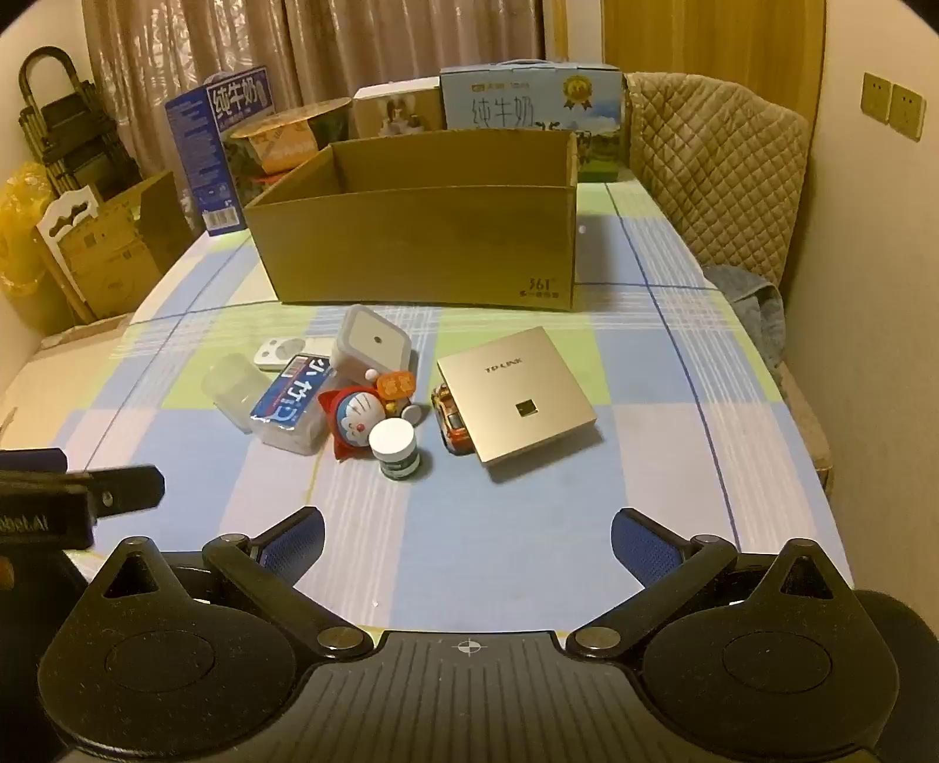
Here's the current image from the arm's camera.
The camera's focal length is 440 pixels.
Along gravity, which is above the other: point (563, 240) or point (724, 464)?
point (563, 240)
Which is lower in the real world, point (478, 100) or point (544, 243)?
point (544, 243)
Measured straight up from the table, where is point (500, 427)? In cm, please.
about 2.9 cm
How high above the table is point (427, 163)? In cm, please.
about 8.7 cm
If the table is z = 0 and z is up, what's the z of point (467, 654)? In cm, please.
about 19.2 cm
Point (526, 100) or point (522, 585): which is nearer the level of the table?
point (522, 585)
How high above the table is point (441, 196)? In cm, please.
about 11.9 cm
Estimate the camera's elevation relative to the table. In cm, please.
about 25.5 cm
